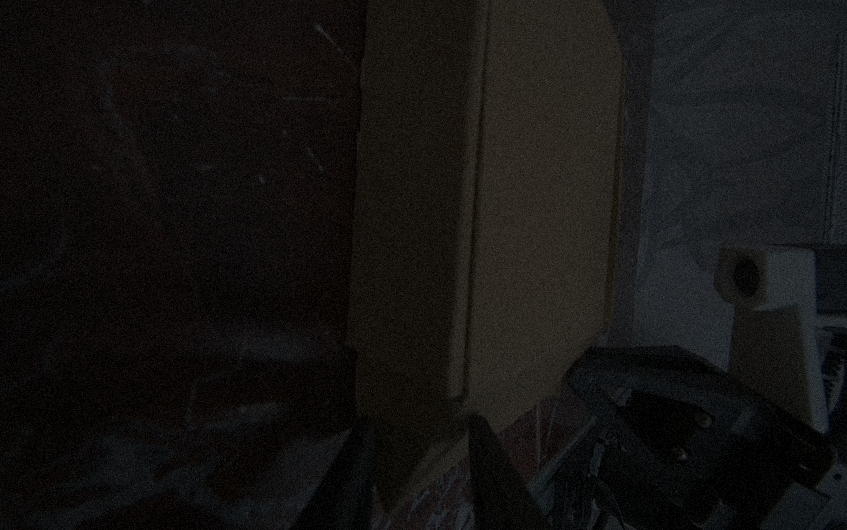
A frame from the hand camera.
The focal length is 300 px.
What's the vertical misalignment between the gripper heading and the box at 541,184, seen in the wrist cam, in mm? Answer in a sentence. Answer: Moving 64 mm up aligns it.
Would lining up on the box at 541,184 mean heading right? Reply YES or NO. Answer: YES
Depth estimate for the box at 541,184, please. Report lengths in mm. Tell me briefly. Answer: 107 mm, roughly.
